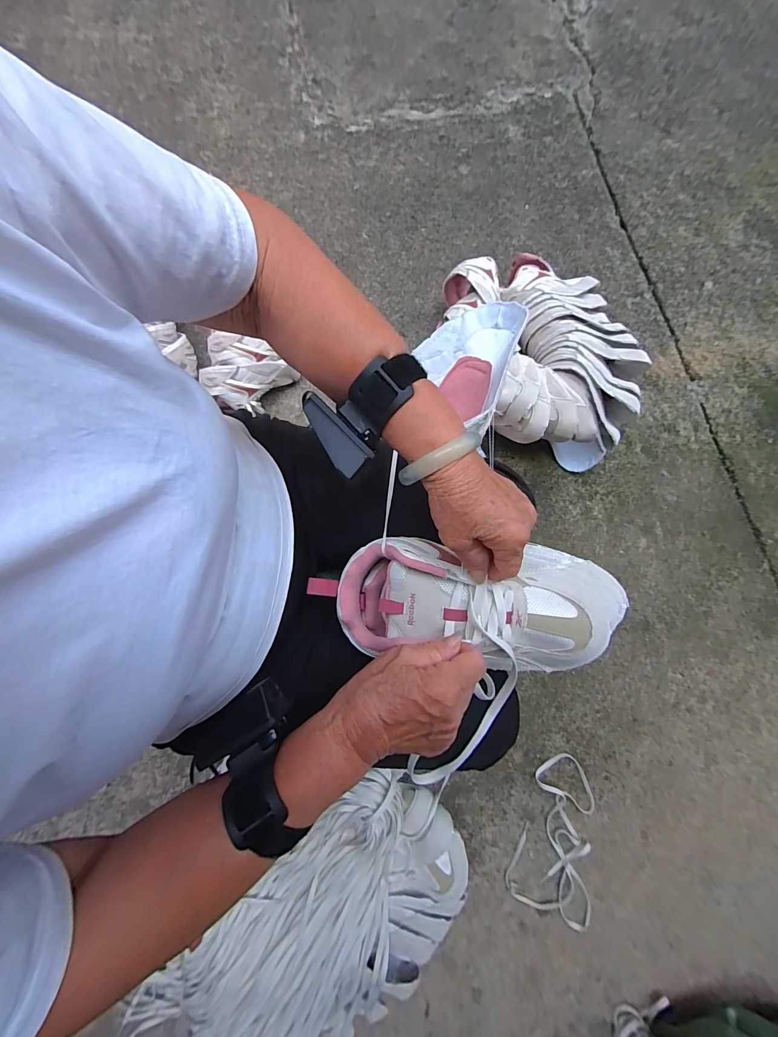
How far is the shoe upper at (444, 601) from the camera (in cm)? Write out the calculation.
Opposite edges: (308, 594), (627, 609)
Actual span ≈ 30.0 cm
Apparent span = √((627 − 308)² + (609 − 594)²) = 319 px
Focal length ≈ 360 px
Distance from the camera = focal length × actual span ÷ apparent span = 360 × 30.0 ÷ 319 = 33.9 cm
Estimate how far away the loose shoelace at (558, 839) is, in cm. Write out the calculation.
Opposite edges: (571, 755), (566, 924)
Actual span ≈ 33.0 cm
Apparent span = √((571 − 566)² + (924 − 755)²) = 169 px
Distance from the camera = focal length × actual span ÷ apparent span = 360 × 33.0 ÷ 169 = 70.3 cm
